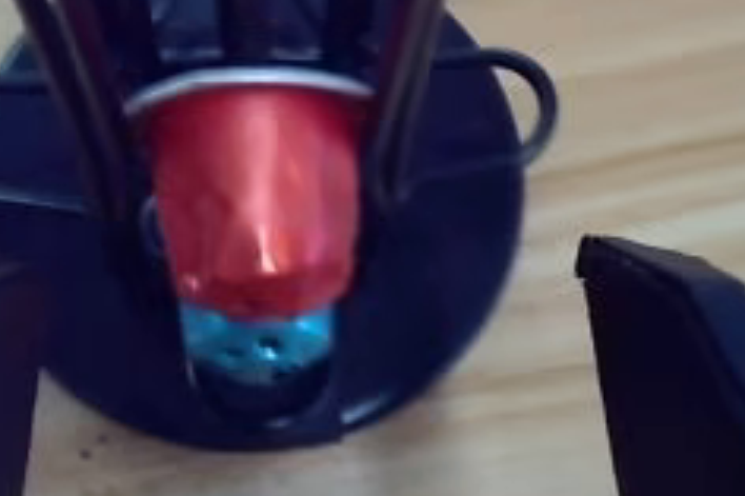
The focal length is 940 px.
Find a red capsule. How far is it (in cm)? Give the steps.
Pixel: (250, 191)
Opposite edges: (249, 71), (249, 317)
Apparent size = 317 - 71 = 246 px
True size ~ 3.2 cm
Distance = focal length * true size / apparent size = 940 * 3.2 / 246 = 12.2 cm
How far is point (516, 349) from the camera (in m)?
0.187
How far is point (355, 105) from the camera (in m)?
0.126
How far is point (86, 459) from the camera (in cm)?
17.7
